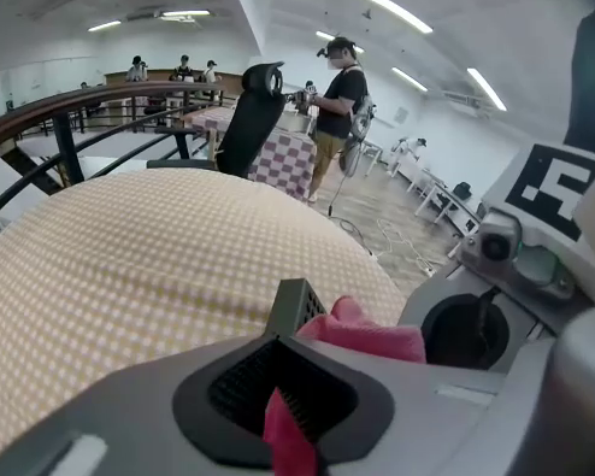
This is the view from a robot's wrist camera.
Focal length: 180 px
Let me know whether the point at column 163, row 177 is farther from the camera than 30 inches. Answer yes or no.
no
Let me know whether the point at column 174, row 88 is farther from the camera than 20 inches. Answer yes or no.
yes
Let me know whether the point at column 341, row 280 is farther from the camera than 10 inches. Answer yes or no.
yes
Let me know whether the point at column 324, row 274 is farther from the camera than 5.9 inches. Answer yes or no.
yes
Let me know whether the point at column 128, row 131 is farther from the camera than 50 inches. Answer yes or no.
yes
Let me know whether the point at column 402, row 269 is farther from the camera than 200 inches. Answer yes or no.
no
